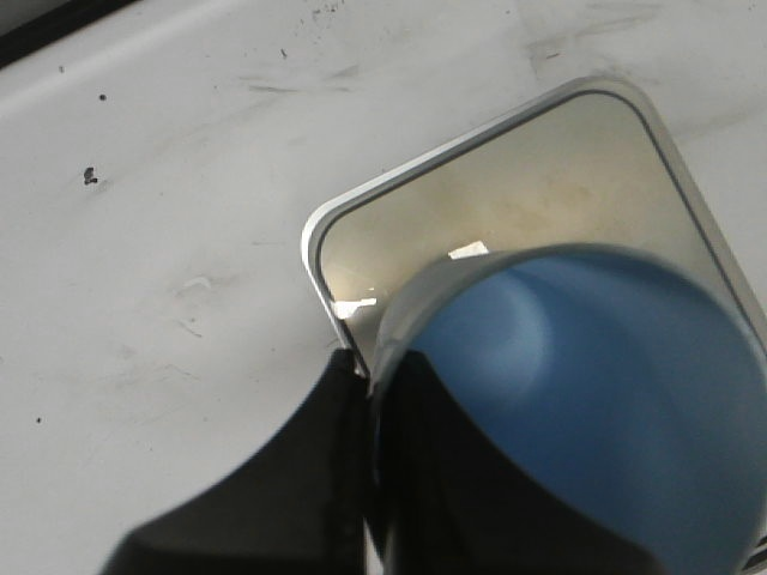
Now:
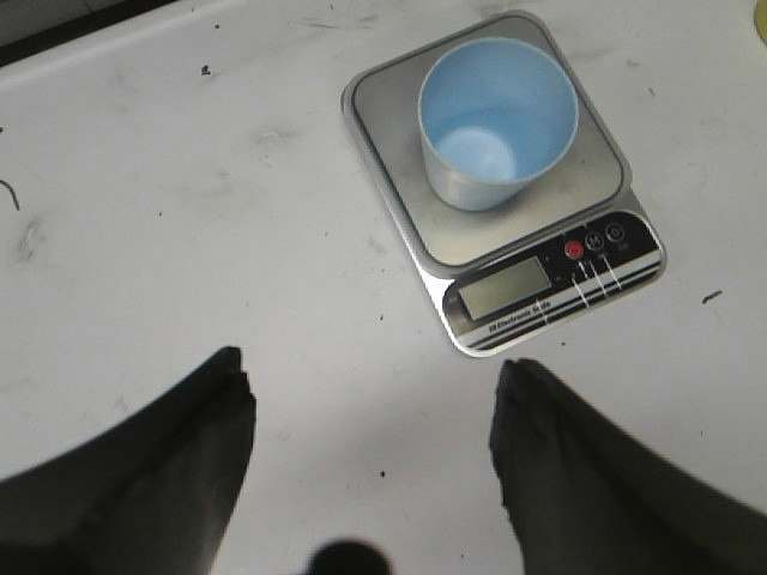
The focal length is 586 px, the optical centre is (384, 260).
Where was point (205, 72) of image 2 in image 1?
[90, 179]
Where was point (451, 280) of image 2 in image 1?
hidden
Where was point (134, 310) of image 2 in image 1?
out of view
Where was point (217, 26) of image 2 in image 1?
[103, 98]
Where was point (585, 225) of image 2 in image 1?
hidden
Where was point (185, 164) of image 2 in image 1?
[68, 336]
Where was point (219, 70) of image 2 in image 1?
[112, 174]
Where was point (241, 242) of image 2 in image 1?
[162, 459]
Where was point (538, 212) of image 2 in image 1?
hidden
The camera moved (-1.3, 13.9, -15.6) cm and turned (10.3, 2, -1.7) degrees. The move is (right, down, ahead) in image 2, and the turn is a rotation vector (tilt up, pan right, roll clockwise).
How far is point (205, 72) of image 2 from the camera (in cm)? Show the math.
Same point in image 1: (90, 179)
Lens distortion: small
Without the rotation = (90, 179) rotated by (-10.3, -2, 1.7) degrees = (68, 275)
Disparity in y = 275 − 72 = 203 px
Pixels from centre = 275 − 260 = 15 px
Depth = (focal length × move down − pixels from centre × move ahead) ÷ disparity = (586 × 13.9 − 15 × (-15.6)) ÷ 203 = (8145.4 − (-234)) ÷ 203 = 8379.4 ÷ 203 = 41.3 cm
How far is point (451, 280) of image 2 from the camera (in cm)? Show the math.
Same point in image 1: hidden, so can't triangulate
Estimated depth ≈ 36.3 cm
